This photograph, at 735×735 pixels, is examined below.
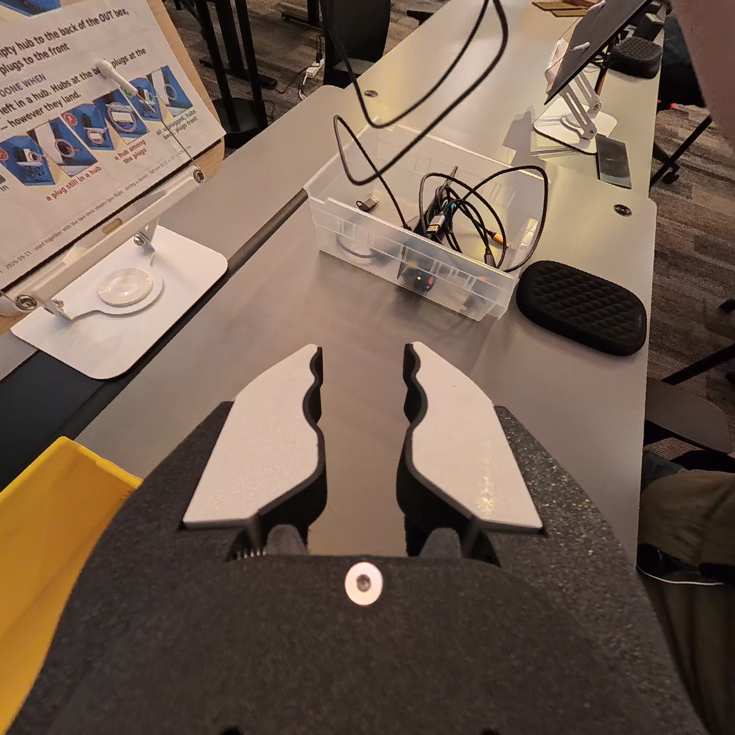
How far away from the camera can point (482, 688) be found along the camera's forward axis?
40 millimetres

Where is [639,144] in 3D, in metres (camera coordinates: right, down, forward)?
(0.686, -0.561, 0.777)

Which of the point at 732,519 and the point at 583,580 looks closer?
the point at 583,580

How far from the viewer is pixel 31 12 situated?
0.213 m

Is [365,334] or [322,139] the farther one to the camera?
[322,139]

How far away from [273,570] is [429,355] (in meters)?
0.086

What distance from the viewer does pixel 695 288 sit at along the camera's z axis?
1.555m

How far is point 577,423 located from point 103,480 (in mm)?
504

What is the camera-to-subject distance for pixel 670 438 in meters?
1.154

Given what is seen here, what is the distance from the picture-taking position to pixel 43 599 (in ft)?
0.856

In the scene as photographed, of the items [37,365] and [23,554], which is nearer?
[23,554]

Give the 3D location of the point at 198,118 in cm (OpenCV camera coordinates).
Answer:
(-17.2, -25.3, 31.4)

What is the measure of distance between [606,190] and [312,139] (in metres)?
0.596

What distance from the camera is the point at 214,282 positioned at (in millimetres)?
426

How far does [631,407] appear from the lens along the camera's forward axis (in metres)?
0.401

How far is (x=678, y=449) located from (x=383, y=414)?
4.567 ft

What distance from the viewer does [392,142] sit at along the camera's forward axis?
0.490m

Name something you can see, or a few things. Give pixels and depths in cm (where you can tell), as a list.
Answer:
- grey counter (278, 318): 41.4 cm
- clear bin (409, 254)
